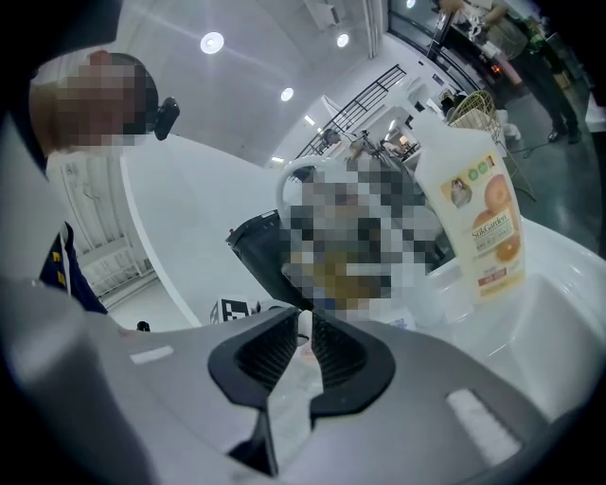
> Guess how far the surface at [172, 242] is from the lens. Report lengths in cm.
The depth is 35.2 centimetres.
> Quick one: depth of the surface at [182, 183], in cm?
Estimated at 47.2 centimetres.
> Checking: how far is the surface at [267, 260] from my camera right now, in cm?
Maybe 84.3 centimetres.
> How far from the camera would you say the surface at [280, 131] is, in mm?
4681 millimetres or so.
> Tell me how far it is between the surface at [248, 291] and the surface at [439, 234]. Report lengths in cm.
It's about 71.5 centimetres.
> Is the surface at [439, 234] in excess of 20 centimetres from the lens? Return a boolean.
true
